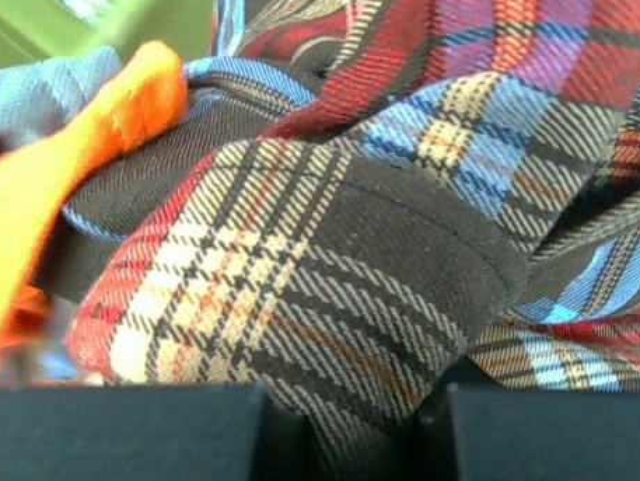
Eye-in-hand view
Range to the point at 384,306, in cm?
6.9 centimeters
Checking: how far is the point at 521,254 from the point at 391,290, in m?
0.022 meters
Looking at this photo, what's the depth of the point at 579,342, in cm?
9.9 centimeters
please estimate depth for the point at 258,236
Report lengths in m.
0.074 meters
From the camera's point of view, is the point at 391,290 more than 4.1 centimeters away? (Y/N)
Y
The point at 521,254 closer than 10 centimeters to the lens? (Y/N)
Y
